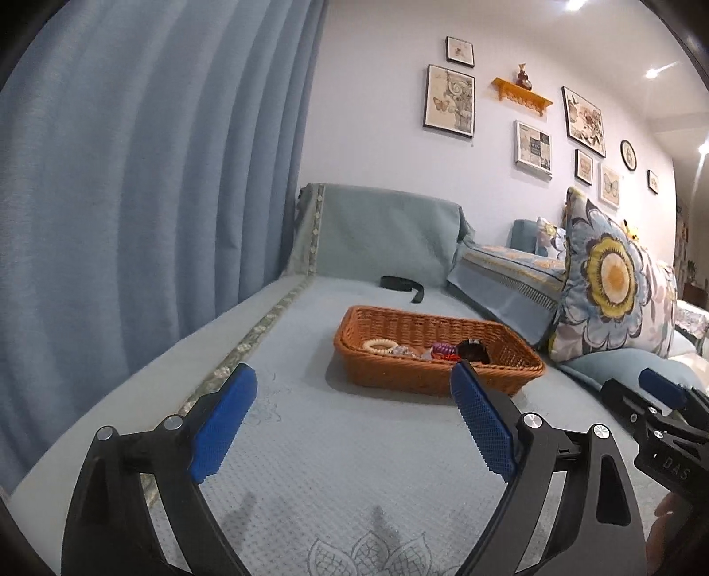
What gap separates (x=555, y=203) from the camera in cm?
135.8

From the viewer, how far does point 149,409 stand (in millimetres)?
227

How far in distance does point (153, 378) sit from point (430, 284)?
115.1 cm

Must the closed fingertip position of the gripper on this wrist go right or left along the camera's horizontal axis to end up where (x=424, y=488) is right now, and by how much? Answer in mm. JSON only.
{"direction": "right", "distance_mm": 61}

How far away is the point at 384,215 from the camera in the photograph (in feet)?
4.119

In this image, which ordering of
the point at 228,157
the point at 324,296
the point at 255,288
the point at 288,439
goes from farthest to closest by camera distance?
the point at 255,288 > the point at 324,296 > the point at 228,157 > the point at 288,439

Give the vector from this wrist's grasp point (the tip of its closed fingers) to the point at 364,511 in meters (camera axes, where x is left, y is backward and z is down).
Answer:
(-0.008, -0.032, 0.136)

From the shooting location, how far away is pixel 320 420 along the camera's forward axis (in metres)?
0.271

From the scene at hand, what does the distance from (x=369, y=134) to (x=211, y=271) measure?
1152mm

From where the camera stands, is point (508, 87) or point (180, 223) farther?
point (508, 87)

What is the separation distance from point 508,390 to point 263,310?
21.25 inches

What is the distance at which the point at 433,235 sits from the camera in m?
1.254

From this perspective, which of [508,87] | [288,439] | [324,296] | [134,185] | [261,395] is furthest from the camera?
[508,87]

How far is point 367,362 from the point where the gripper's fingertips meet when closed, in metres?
0.185

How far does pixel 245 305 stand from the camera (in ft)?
2.244

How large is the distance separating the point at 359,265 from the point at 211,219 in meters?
0.747

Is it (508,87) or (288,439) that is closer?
(288,439)

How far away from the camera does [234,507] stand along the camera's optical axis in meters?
0.145

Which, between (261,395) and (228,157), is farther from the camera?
(228,157)

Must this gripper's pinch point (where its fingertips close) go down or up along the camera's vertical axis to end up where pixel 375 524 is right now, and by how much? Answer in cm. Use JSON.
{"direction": "down", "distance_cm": 14.0}

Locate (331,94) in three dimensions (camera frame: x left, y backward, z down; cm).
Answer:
(13.0, -125.8, -114.0)

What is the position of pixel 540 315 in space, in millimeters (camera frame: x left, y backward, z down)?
(-468, -565, 56)

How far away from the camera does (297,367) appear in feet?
1.250

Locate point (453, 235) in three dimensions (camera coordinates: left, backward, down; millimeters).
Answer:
(-493, -1272, -287)

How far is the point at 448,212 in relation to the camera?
1278mm

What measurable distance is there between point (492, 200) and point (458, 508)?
1584 mm

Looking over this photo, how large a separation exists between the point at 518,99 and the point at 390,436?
198.8 cm
